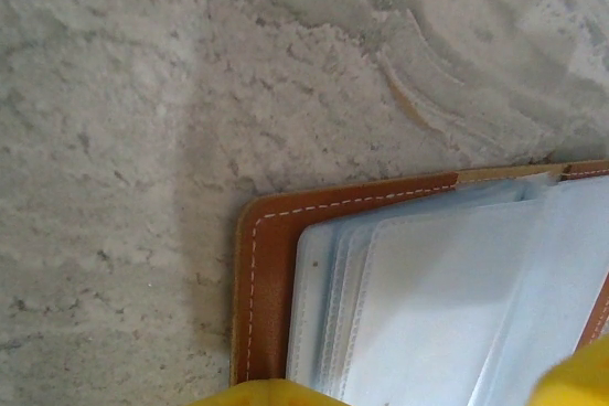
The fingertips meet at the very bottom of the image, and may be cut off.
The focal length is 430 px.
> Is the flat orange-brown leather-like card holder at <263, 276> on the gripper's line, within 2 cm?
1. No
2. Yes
1. No
